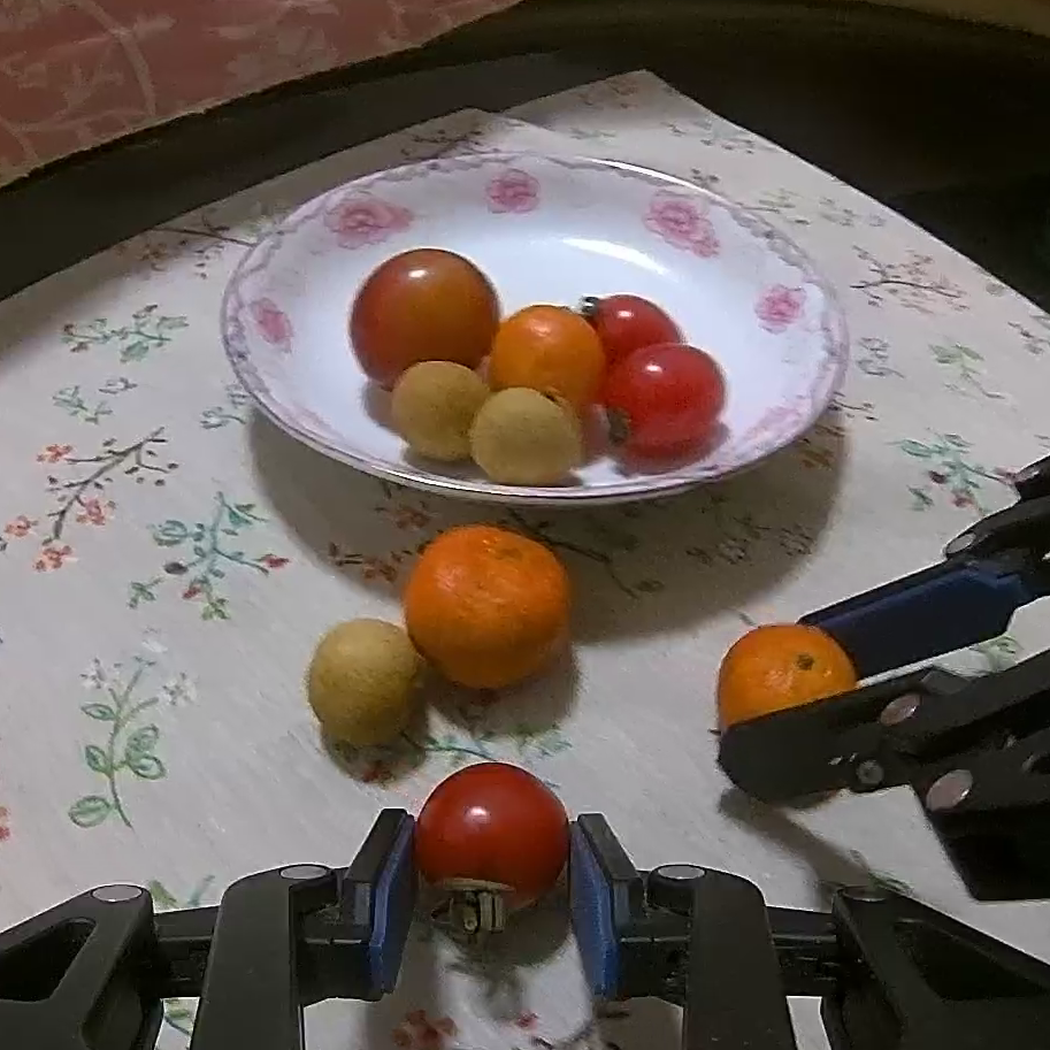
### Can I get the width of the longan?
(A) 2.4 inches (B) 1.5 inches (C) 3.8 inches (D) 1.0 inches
D

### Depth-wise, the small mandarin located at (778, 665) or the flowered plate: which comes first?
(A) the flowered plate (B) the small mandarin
B

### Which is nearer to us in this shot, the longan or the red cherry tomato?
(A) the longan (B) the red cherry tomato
B

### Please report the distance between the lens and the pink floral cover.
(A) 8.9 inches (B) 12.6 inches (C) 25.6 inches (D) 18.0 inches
A

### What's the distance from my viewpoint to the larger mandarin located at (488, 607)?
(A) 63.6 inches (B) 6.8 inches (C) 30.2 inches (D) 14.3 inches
B

